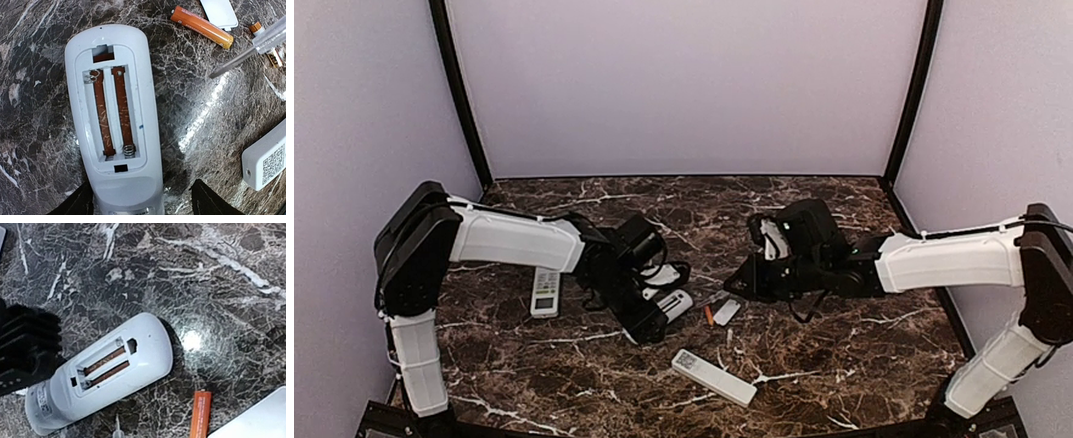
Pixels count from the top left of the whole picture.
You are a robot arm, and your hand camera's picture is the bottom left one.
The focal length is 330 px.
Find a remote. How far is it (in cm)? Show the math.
Location: (96, 371)
Edges: (84, 349), (112, 403)
Size in the image = sqrt((112 - 84)^2 + (403 - 349)^2) = 61 px
Real size ≈ 4.3 cm
Depth = focal length * real size / size in the image = 330 * 4.3 / 61 = 23.3 cm
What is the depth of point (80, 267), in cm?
28.5
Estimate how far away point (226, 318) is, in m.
0.20
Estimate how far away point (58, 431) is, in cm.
26.8
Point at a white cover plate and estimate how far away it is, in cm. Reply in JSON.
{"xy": [258, 431], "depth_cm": 16.8}
